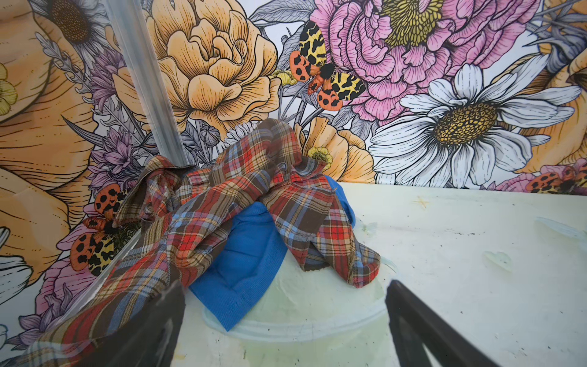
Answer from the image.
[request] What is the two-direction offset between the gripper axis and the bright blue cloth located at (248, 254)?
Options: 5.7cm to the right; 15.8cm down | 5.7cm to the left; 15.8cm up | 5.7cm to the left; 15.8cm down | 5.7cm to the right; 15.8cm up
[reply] 5.7cm to the left; 15.8cm down
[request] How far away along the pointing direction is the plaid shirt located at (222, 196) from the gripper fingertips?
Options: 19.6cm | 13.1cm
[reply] 19.6cm
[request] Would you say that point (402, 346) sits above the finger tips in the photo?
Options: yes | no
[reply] no
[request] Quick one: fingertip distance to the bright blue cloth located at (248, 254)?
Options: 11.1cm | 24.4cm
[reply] 24.4cm
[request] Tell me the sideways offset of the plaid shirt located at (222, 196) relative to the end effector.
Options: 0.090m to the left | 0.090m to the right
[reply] 0.090m to the left
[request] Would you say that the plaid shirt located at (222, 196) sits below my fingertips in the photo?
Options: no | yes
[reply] no
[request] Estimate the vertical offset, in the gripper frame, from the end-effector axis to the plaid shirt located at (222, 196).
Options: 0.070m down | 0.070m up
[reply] 0.070m down
